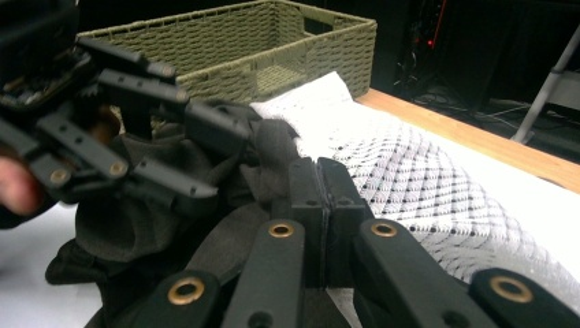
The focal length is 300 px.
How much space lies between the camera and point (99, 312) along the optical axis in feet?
0.763

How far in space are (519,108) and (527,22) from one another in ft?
1.483

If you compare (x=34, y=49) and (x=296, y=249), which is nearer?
(x=296, y=249)

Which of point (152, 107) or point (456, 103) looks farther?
point (456, 103)

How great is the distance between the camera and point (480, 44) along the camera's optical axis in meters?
1.463

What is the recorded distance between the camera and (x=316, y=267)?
82 millimetres

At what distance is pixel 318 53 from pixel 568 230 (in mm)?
344

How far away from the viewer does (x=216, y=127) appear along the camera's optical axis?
0.619 feet

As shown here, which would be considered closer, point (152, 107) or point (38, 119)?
point (38, 119)

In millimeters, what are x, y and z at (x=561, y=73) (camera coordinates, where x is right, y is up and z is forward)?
(1182, 395, 1285)

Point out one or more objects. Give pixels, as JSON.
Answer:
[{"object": "mesh bag", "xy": [409, 171]}, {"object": "dark cloth", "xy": [123, 224]}]

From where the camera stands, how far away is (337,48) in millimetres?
423

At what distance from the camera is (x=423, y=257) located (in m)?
0.061

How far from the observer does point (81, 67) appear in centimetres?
15.4

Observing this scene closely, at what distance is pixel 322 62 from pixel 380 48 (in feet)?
4.218

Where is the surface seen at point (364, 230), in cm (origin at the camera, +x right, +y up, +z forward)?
(1.8, -1.6, 7.0)

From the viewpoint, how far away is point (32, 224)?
1.012 feet

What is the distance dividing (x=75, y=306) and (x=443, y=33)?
6.445ft
